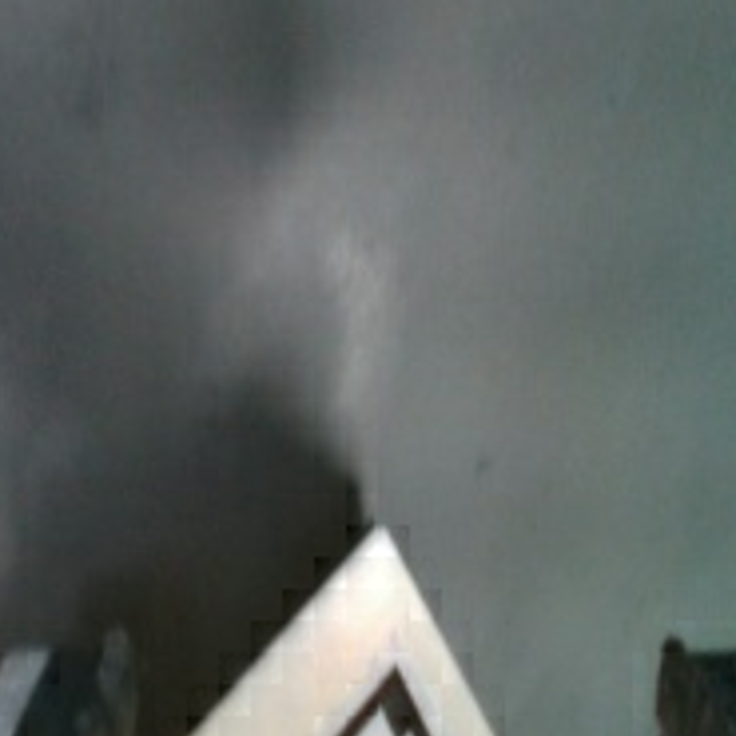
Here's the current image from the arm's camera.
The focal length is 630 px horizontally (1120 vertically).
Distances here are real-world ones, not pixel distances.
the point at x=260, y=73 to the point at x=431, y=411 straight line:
60 millimetres
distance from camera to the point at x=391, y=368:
123 millimetres
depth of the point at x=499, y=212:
128 millimetres
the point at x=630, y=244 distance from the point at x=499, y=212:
50 millimetres
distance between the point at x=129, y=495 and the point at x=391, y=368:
50 millimetres
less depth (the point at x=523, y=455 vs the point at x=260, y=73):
The point at x=260, y=73
